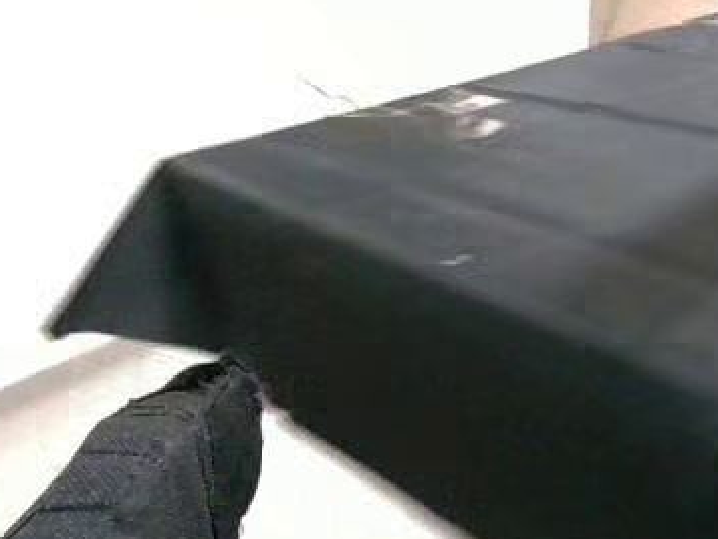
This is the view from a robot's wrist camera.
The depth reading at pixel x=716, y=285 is 31 centimetres.
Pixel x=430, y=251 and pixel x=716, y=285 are 12 centimetres apart.
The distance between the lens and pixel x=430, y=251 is 36 centimetres.
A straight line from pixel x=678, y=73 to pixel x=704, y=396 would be 47 centimetres long.
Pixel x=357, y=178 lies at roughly 45 centimetres from the camera.
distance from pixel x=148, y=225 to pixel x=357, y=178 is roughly 13 centimetres
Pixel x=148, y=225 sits 49 centimetres from the camera.
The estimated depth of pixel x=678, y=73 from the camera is 64 centimetres.
